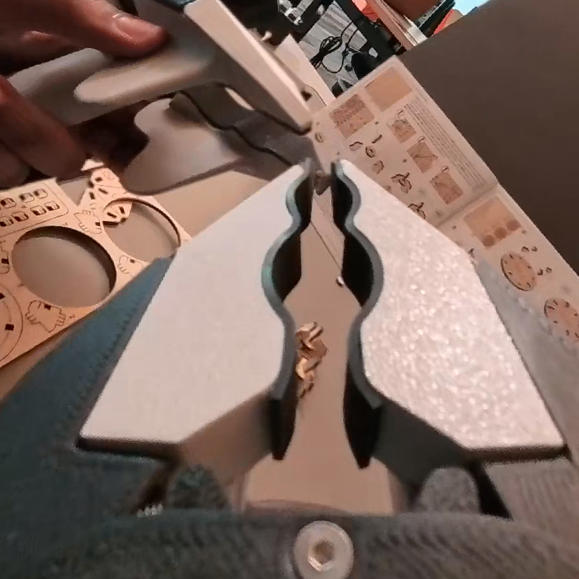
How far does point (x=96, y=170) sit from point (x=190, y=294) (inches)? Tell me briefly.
roughly 11.2 inches
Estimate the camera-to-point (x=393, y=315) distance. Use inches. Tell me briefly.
Somewhere near 3.3 inches.
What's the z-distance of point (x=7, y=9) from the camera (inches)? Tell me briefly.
Maybe 6.6 inches.
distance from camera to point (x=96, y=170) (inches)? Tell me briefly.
The camera is 13.3 inches from point (x=96, y=170).
